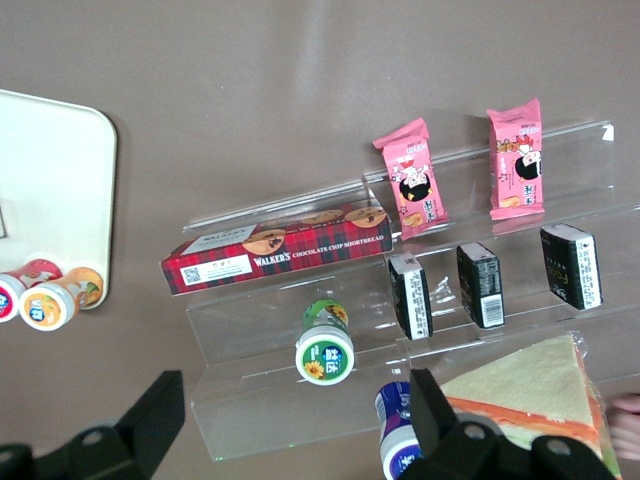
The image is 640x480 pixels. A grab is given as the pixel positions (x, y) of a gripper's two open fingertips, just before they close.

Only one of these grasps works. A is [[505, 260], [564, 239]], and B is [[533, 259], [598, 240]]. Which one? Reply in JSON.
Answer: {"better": "B", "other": "finger_hits_object"}

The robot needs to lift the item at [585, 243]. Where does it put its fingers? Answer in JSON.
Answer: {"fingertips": [[531, 275], [603, 251]]}

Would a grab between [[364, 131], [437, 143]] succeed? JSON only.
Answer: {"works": false, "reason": "slips"}

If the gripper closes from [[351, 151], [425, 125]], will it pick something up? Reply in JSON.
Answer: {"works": false, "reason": "off_balance"}

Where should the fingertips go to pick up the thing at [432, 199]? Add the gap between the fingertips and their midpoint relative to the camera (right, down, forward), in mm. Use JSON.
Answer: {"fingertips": [[369, 165], [441, 177]], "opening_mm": 85, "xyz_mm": [94, -80, 446]}

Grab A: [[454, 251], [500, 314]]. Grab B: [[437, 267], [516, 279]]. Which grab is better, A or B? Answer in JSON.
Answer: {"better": "B", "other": "blocked"}

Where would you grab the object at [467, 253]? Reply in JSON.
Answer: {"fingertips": [[449, 287], [505, 275]]}

